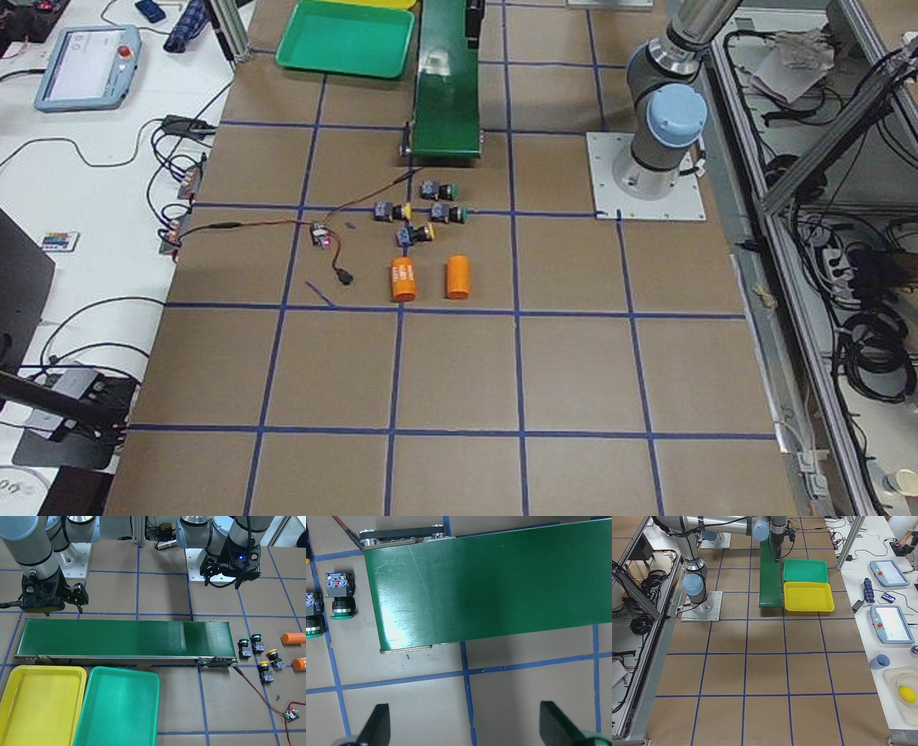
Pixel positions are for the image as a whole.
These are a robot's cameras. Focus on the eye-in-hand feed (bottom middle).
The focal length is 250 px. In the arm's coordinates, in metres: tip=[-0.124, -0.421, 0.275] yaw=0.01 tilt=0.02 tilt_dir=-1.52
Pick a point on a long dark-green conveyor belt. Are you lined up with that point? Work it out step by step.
Long dark-green conveyor belt: at (495, 581)
Where the gripper would land: (452, 638)
Gap right in the image: about 0.063 m
Gap up in the image: about 0.083 m
Image right, in the arm's axes = (cos(yaw), sin(yaw)) = (cos(0.01), sin(0.01)) = (1.000, 0.010)
Image up, in the arm's axes = (-sin(yaw), cos(yaw)) = (-0.010, 1.000)
Move = gap right * image right + gap up * image up = 0.063 * (1.000, 0.010) + 0.083 * (-0.010, 1.000) = (0.062, 0.084) m
New position = tip + move = (-0.124, -0.421) + (0.062, 0.084) = (-0.062, -0.337) m
Length of the move = sqrt(0.062^2 + 0.084^2) = 0.104 m
Lined up (within 0.02 m)? 0.104 >= 0.02, so no
